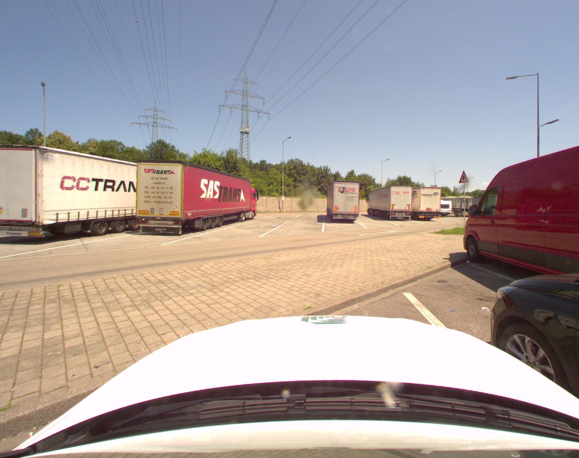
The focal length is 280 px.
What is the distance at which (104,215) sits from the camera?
16026mm

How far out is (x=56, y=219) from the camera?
1344 centimetres

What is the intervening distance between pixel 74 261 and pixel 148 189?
7492 mm

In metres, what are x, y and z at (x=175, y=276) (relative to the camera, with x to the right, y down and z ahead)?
(-2.29, 0.93, 6.13)

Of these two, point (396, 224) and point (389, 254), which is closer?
point (389, 254)

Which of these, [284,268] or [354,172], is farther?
[354,172]

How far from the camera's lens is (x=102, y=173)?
51.2ft

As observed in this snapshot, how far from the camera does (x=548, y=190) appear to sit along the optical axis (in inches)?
180

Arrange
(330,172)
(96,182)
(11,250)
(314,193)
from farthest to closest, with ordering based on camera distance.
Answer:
1. (330,172)
2. (314,193)
3. (96,182)
4. (11,250)

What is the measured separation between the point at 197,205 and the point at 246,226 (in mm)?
5241

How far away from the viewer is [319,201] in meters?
54.9

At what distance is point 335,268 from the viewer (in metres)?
6.62

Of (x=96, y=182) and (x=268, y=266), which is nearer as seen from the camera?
(x=268, y=266)

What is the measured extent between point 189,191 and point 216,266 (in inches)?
407

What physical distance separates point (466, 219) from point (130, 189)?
17.8 meters

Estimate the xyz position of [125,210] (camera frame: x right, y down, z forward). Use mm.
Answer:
(-9368, -1117, 17431)

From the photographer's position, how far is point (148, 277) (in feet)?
20.1

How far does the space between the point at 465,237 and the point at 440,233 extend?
23.2 feet

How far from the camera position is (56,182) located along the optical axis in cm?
1324

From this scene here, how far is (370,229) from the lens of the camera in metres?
20.8

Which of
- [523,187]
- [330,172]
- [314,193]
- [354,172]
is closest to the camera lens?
[523,187]

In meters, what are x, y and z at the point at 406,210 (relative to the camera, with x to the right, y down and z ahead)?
(13.29, -1.99, 30.50)

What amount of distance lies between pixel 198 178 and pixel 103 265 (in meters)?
9.85
